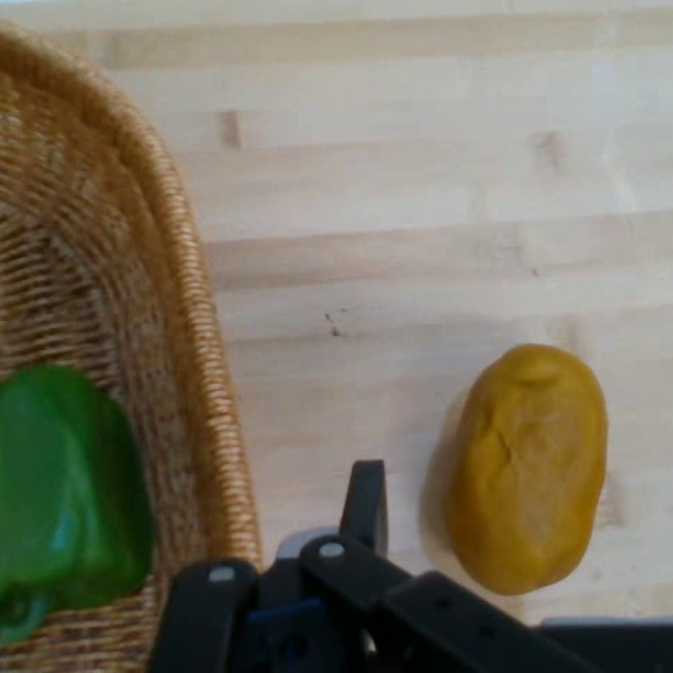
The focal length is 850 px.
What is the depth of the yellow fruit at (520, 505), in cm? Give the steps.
Actual size ~ 9.2 cm
Opposite edges: (504, 594), (551, 347)
Size in pixels = sqrt((551 - 504)**2 + (594 - 347)**2) = 251 px
Depth = focal length * actual size / size in pixels = 850 * 9.2 / 251 = 31.2 cm
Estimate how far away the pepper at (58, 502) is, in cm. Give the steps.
Actual size ~ 8.1 cm
Opposite edges: (58, 366), (58, 609)
Size in pixels = 609 - 366 = 243 px
Depth = focal length * actual size / size in pixels = 850 * 8.1 / 243 = 28.3 cm
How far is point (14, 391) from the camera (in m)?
0.284
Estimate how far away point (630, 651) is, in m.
0.104
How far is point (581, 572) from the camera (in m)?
0.339
